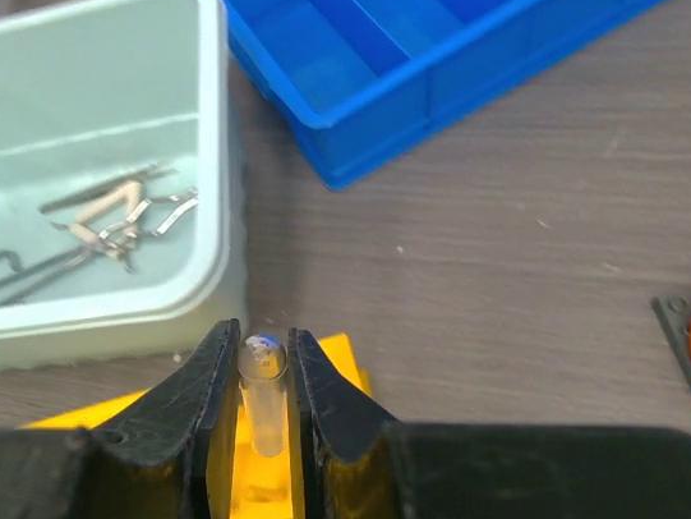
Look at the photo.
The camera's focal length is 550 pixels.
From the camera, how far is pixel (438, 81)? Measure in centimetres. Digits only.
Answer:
37
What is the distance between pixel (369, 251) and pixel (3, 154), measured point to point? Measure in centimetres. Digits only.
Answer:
31
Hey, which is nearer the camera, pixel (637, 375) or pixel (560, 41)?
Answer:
pixel (637, 375)
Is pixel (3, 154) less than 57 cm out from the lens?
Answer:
yes
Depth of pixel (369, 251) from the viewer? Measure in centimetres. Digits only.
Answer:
40
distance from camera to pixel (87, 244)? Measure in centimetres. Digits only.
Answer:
41
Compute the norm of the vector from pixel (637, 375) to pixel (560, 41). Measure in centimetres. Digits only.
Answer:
24
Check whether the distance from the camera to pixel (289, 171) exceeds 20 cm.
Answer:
yes
